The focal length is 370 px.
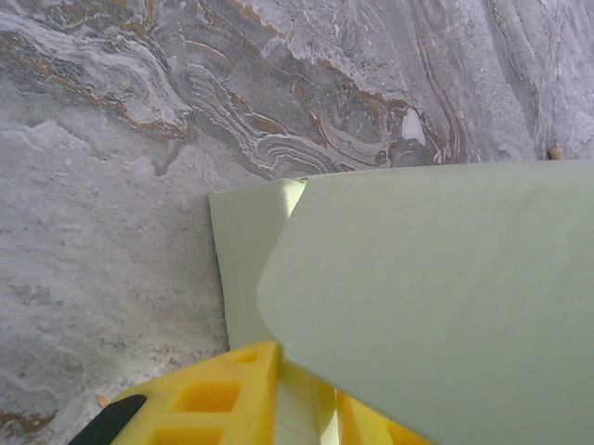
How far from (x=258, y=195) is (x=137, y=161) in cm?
3.5

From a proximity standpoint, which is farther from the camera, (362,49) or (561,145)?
(561,145)

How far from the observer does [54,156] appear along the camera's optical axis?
8.8 centimetres

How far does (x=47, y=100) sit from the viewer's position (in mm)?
88

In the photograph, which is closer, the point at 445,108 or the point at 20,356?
the point at 20,356

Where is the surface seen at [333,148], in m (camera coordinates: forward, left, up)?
(0.151, -0.013, 0.031)

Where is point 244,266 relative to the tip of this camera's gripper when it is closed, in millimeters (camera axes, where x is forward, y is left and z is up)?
(13, 18, 22)

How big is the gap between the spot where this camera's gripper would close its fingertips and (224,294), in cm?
3.7

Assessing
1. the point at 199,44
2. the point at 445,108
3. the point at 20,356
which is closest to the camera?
the point at 20,356

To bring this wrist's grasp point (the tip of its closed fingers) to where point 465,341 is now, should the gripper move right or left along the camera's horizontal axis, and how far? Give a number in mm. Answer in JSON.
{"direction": "right", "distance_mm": 23}

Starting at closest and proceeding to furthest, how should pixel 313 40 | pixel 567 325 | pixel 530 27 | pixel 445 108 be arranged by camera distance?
1. pixel 567 325
2. pixel 313 40
3. pixel 445 108
4. pixel 530 27

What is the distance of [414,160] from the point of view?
0.189m

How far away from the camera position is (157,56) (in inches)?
4.13

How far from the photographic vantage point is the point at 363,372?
0.202 feet

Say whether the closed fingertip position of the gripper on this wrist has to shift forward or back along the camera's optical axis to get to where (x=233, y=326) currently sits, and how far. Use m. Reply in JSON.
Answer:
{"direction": "forward", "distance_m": 0.021}

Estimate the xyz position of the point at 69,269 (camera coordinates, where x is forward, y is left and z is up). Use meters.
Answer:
(0.089, 0.058, -0.011)

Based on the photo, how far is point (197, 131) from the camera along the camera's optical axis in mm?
112

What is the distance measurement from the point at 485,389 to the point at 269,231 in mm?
62

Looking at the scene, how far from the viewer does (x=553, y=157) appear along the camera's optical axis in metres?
0.334

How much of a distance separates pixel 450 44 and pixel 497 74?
7.0 centimetres

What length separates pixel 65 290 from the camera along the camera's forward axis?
3.49 inches

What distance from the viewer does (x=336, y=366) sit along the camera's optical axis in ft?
0.215

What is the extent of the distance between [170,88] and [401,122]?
0.384 ft

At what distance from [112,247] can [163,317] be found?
25 mm

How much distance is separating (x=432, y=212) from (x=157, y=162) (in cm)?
7.7

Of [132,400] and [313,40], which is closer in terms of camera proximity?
[132,400]

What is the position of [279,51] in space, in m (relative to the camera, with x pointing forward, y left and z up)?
(0.134, 0.008, 0.064)
